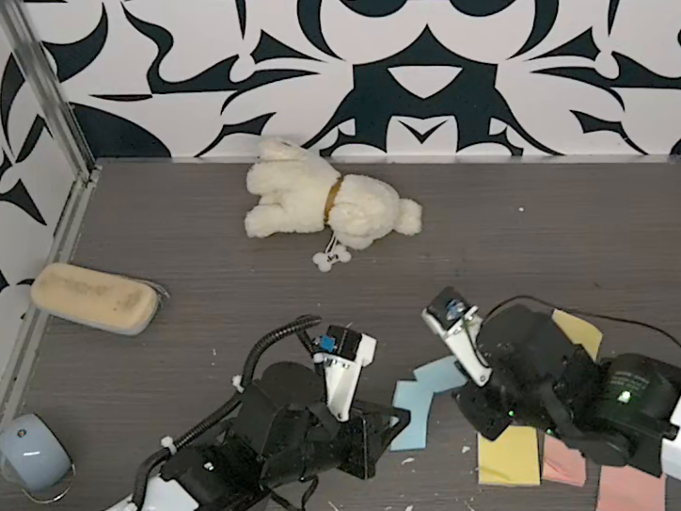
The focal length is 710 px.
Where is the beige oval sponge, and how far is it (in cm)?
(82, 295), 99.7 cm
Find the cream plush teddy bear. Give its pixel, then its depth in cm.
(290, 184), 105.4 cm
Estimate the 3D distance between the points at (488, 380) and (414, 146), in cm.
64.3
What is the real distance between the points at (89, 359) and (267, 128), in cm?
46.6
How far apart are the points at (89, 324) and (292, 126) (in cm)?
44.9
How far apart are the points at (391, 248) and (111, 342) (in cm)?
42.5
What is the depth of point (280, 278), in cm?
108.1
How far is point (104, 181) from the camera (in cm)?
120.0
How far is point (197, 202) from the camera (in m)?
1.242
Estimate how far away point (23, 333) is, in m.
1.070
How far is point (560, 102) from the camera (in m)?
1.184
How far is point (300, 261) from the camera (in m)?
1.085
